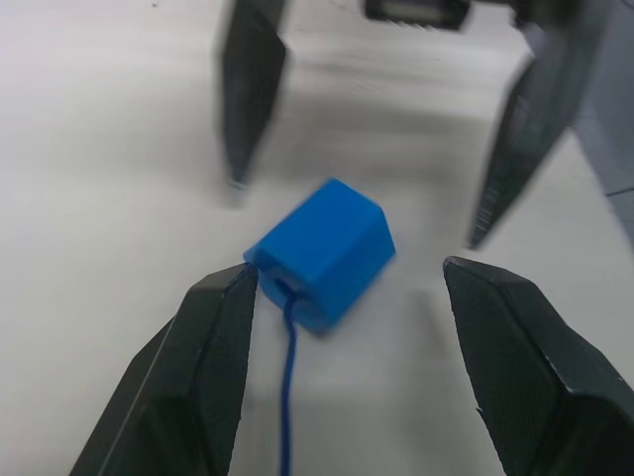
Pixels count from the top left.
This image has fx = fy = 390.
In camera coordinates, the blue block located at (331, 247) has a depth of 10 cm.
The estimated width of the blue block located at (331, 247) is 4 cm.
